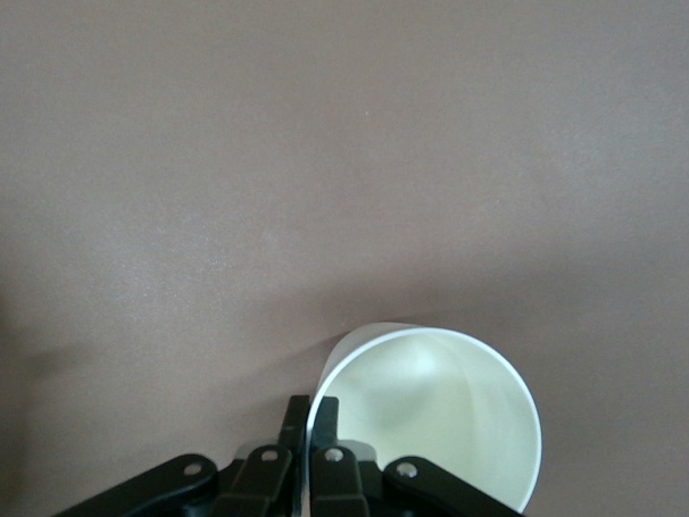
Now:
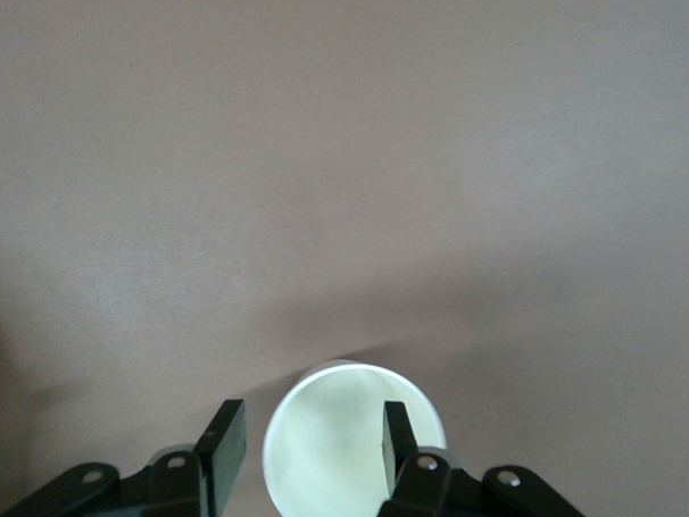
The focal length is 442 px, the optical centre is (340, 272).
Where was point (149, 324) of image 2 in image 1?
[166, 281]
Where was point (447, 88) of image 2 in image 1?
[521, 12]
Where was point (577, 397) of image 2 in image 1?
[668, 383]
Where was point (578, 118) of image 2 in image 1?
[679, 50]
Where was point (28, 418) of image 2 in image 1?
[26, 386]
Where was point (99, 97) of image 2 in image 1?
[112, 14]
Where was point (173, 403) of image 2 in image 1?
[192, 375]
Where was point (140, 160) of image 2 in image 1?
[159, 90]
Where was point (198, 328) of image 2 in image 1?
[222, 288]
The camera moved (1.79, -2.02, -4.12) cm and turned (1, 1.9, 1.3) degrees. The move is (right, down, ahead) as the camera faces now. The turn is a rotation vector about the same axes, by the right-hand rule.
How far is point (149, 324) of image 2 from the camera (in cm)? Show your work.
Match in image 1: (166, 281)
Lens distortion: small
Corrected for the turn = (166, 281) rotated by (-1, -1.9, -1.3) degrees = (149, 293)
Disparity in y = 293 - 324 = -31 px
Pixels from centre = 293 - 272 = 21 px
Depth = (focal length * move down - pixels from centre * move ahead) / disparity = (442 * (-2.02) - 21 * (-4.12)) / (-31) = (-892.84 - (-86.52)) / (-31) = -806.32 / (-31) = 26.0 cm
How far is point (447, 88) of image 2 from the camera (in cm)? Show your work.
Match in image 1: (521, 12)
Lens distortion: small
Corrected for the turn = (521, 12) rotated by (-1, -1.9, -1.3) degrees = (497, 22)
Disparity in y = 22 - 88 = -66 px
Pixels from centre = 22 - 272 = -250 px
Depth = (focal length * move down - pixels from centre * move ahead) / disparity = (442 * (-2.02) - (-250) * (-4.12)) / (-66) = (-892.84 - 1030) / (-66) = -1922.84 / (-66) = 29.1 cm
